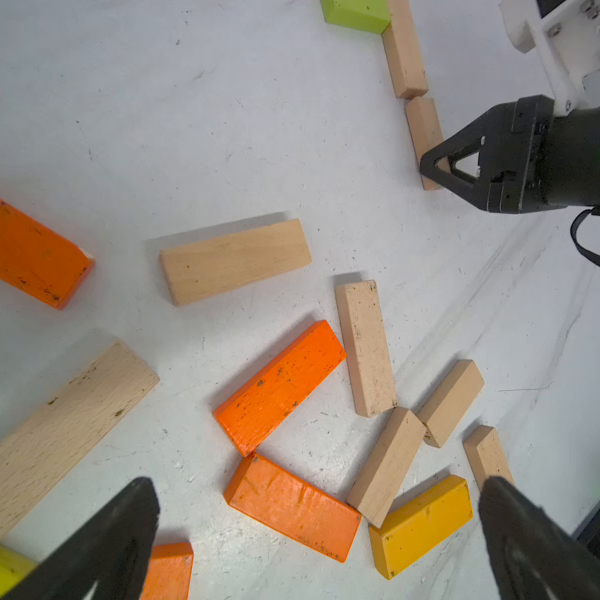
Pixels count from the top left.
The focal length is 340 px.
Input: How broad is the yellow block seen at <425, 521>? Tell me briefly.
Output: roughly 35 mm
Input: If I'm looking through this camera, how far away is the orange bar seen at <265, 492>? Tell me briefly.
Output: It's roughly 194 mm from the lens.
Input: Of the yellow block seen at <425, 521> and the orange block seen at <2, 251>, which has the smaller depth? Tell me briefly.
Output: Should be the orange block.
